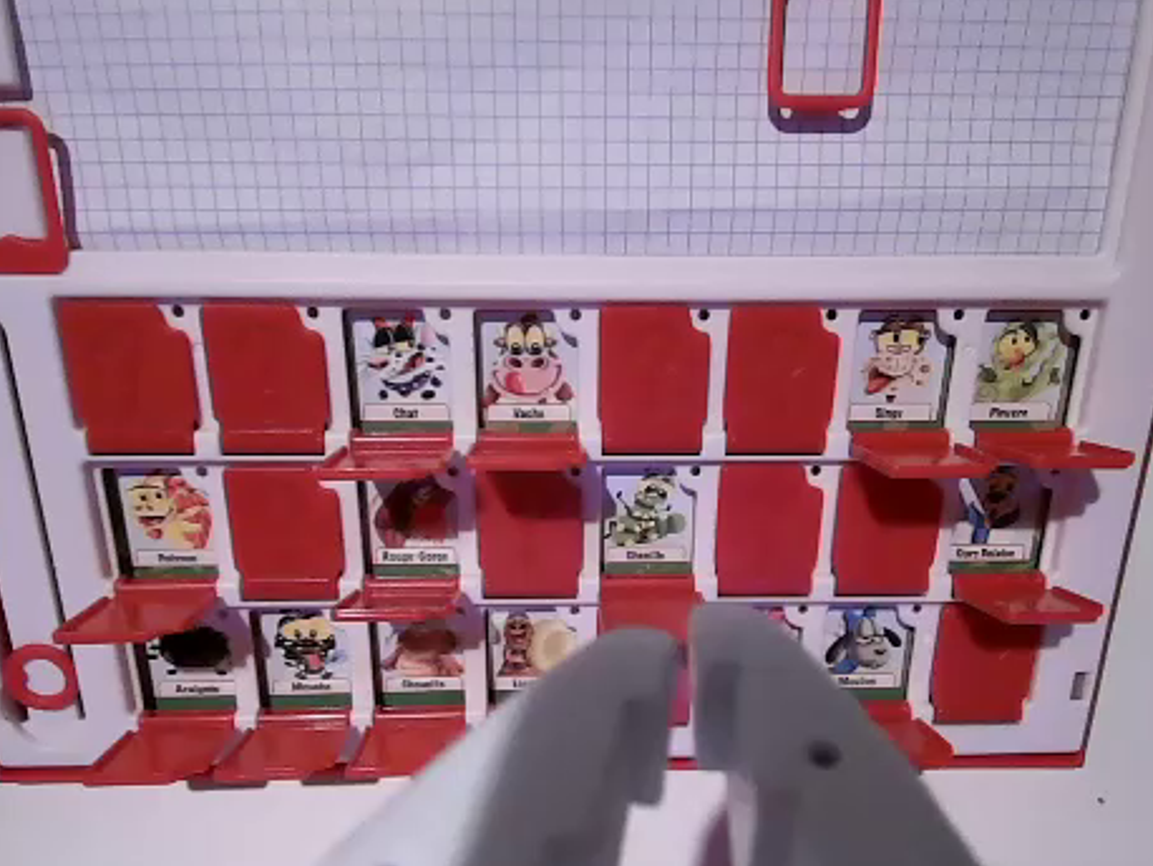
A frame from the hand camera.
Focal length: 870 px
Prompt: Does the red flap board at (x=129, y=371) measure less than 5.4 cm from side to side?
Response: yes

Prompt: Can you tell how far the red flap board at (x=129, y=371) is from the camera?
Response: 20.9 cm

